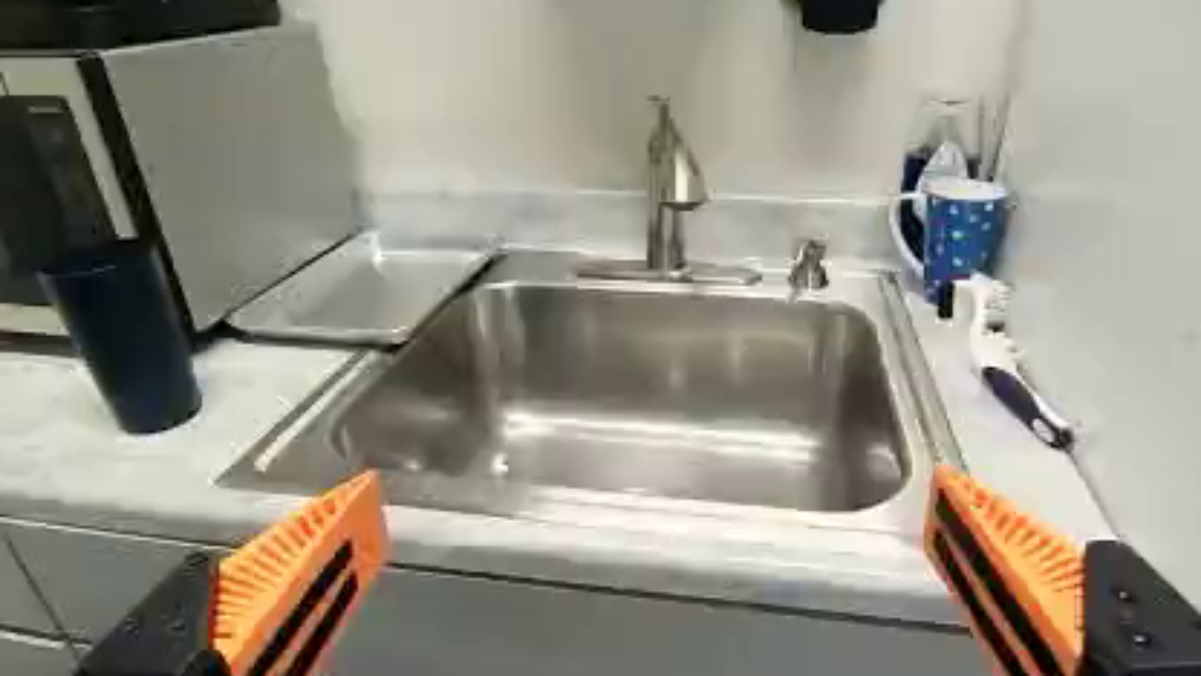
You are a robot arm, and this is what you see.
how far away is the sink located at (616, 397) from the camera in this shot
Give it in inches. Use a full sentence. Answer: Looking through the camera, the sink located at (616, 397) is about 37.6 inches away.
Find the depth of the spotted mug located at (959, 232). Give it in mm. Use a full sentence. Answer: The spotted mug located at (959, 232) lies at roughly 785 millimeters from the camera.
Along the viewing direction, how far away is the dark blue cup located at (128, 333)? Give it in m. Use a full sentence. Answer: The estimated depth of the dark blue cup located at (128, 333) from the camera is 0.583 meters.
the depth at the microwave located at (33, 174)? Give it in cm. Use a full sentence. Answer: The depth of the microwave located at (33, 174) is 64.2 centimeters.
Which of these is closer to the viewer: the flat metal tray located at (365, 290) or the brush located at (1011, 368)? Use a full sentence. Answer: The flat metal tray located at (365, 290) and the brush located at (1011, 368) differ in depth, and the closer of them is the brush.
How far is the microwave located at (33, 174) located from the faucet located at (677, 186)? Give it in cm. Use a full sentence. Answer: The real-world distance between the microwave located at (33, 174) and the faucet located at (677, 186) is approximately 62.0 centimeters.
